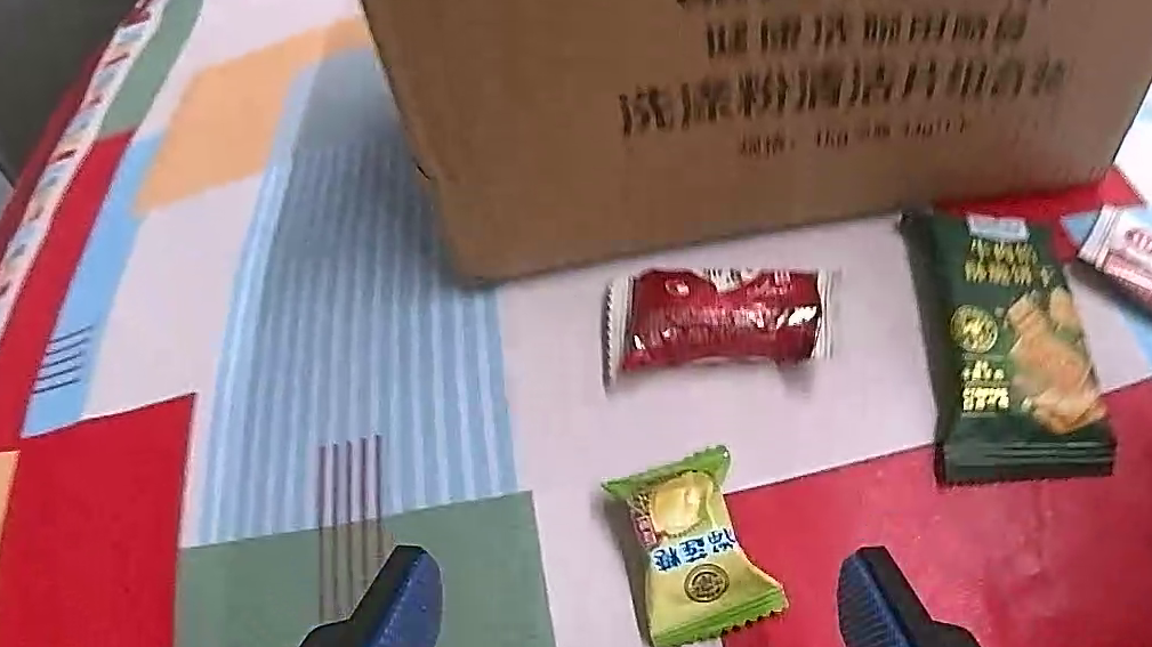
### If a pointer moved straight across the picture from right to left, would it pass the dark green cracker pack before the red snack packet at pixel (715, 318)?
Options: yes | no
yes

### If the small green candy at pixel (690, 550) stays put and the dark green cracker pack is nudged so they touch, which way is the dark green cracker pack nudged, right or left, as the camera sees it?
Options: right | left
left

